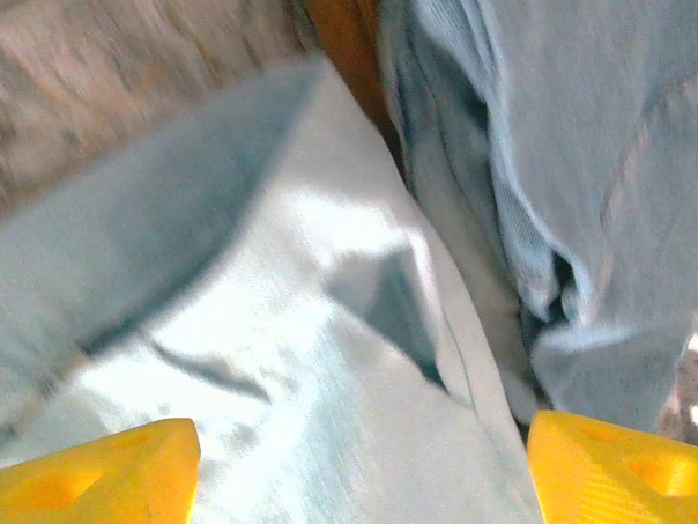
point (212, 484) depth from viewpoint - 16.4 centimetres
point (555, 126) depth from viewpoint - 16.4 centimetres
point (168, 430) observed depth - 8.3 centimetres
Distance (point (555, 126), point (212, 484)) - 18.1 centimetres
